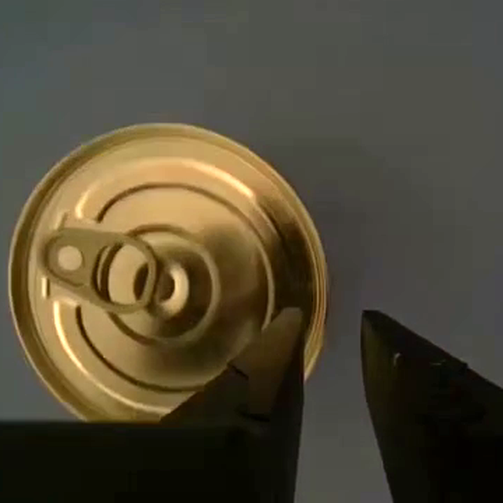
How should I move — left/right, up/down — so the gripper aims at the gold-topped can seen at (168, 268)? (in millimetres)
Left 44mm, up 11mm
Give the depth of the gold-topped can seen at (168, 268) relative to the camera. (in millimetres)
About 121mm
